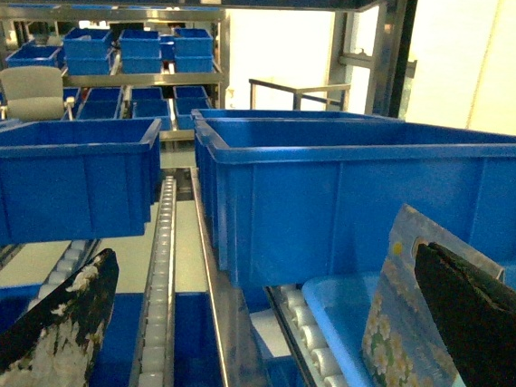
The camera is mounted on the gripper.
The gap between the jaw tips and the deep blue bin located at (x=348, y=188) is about 338 millimeters.
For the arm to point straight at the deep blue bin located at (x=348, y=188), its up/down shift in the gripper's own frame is 154 millimeters down.
